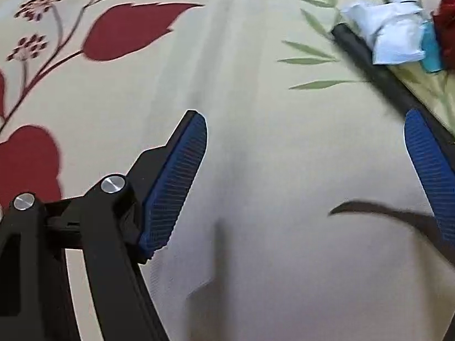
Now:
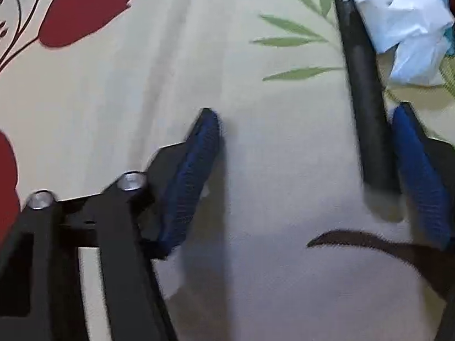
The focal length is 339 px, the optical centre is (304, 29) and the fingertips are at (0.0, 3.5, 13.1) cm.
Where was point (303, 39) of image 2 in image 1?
[320, 60]
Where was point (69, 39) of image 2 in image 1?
[114, 54]
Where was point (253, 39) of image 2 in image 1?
[279, 59]
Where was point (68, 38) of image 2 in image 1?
[113, 53]
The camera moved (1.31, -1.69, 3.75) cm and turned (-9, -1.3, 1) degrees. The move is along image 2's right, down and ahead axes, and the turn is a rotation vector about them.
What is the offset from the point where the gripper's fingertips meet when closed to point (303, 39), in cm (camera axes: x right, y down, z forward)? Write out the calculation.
Match in image 1: (320, 60)
Lens distortion: small
Without the rotation = (320, 60) rotated by (9, 1.3, -1) degrees = (328, 6)
Parallax in y = 6 − 39 = -33 px
Pixels from centre = 6 − 29 = -23 px
Depth = (focal length × move down − pixels from centre × move ahead) ÷ parallax = (339 × (-1.69) − (-23) × 3.75) ÷ (-33) = (-572.91 − (-86.25)) ÷ (-33) = -486.66 ÷ (-33) = 14.7 cm
Right of the camera = (x − centre x) × depth ÷ focal length = (303 − 304) × 14.7 ÷ 339 = 0.0 cm
Down from the camera = (y − centre y) × depth ÷ focal length = (39 − 29) × 14.7 ÷ 339 = 0.4 cm
Offset = (right, down, depth) − fingertips = (0.0, 0.4, 14.7) − (0.0, 3.5, 13.1) = (0.0, -3.1, 1.6) cm
If I closed now, would that point be between the fingertips? no
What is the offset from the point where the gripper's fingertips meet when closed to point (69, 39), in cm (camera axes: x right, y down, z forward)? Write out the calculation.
Match in image 1: (114, 54)
Lens distortion: too large to triangulate
Depth by eye ≈ 14.9 cm
Right of the camera ≈ -12.6 cm
Down from the camera ≈ 0.5 cm
Offset = (right, down, depth) − fingertips = (-12.6, 0.5, 14.9) − (0.0, 3.5, 13.1) = (-12.6, -3.0, 1.8) cm
If I closed now, would that point be between the fingertips? no
